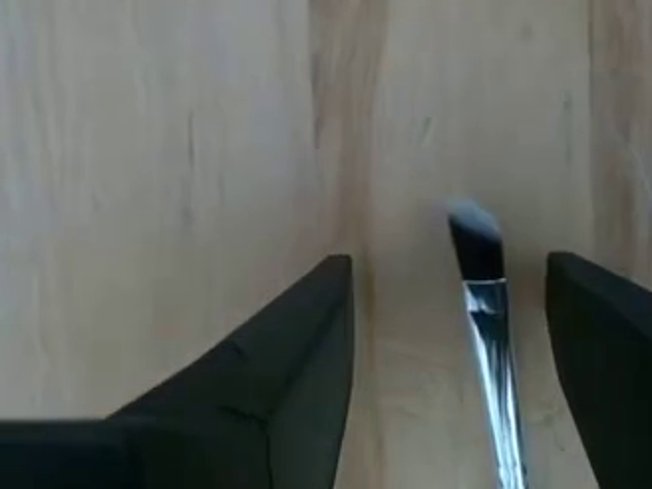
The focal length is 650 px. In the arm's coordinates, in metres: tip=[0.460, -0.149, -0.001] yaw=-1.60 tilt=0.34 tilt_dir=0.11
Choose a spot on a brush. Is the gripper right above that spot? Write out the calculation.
Brush: at (484, 326)
Where the gripper would land: (440, 275)
Gap right in the image ≈ 0.007 m
Gap up in the image ≈ -0.008 m
Image right, in the arm's axes = (cos(yaw), sin(yaw)) = (cos(-1.60), sin(-1.60)) = (-0.029, -1.000)
Image up, in the arm's axes = (-sin(yaw), cos(yaw)) = (1.000, -0.029)
Move = gap right · image right + gap up · image up = 0.007 · (-0.029, -1.000) + (-0.008) · (1.000, -0.029) = (-0.008, -0.007) m
Goal = tip + move = (0.460, -0.149) + (-0.008, -0.007) = (0.452, -0.156) m
Length of the move = √((-0.008)² + (-0.007)²) = 0.011 m
Lined up (within 0.02 m)? 0.011 < 0.02, so yes
